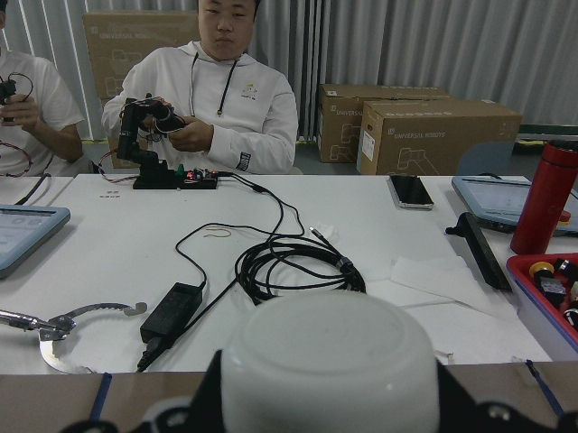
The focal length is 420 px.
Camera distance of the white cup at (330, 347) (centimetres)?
About 10.8 cm.

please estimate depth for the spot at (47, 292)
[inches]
I'd estimate 26.6 in.

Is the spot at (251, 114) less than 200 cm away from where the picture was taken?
yes

